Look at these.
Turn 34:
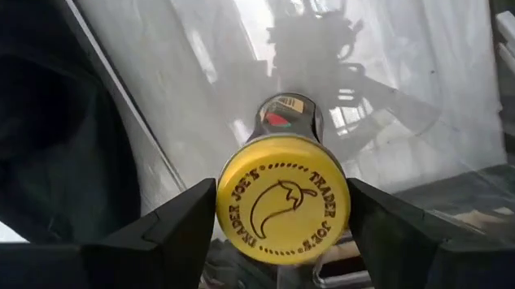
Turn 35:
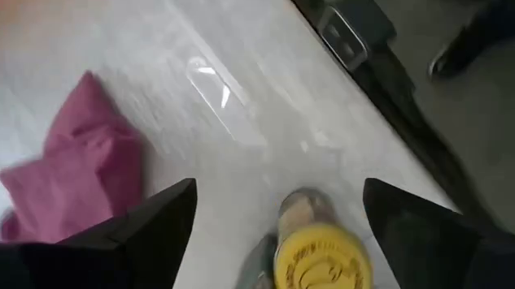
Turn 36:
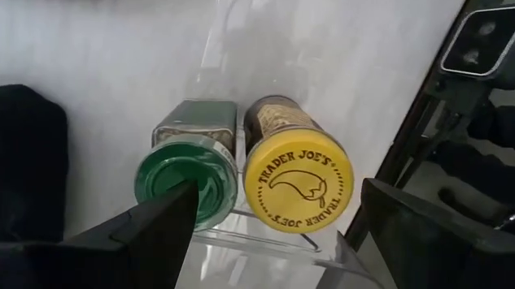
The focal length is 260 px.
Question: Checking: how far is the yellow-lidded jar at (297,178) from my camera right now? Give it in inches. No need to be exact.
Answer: 4 inches

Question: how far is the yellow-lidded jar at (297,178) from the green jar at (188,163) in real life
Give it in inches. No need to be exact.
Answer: 2 inches

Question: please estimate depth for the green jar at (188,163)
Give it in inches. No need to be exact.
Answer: 4 inches

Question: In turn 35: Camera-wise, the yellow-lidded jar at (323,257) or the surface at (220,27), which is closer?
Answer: the yellow-lidded jar at (323,257)

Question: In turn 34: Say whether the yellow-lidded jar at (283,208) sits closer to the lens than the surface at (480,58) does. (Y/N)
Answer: Y

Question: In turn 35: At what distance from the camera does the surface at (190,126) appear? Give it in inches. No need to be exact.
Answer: 10 inches

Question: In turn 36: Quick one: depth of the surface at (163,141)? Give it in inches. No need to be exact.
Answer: 5 inches

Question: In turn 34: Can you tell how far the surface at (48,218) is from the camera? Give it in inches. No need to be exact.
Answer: 9 inches

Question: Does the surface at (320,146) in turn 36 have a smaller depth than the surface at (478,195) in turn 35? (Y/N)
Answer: Y

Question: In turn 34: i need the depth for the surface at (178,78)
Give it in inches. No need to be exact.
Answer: 8 inches

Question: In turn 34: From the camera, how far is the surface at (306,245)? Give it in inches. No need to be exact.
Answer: 4 inches

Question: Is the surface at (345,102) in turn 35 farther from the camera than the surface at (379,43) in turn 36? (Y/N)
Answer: Y

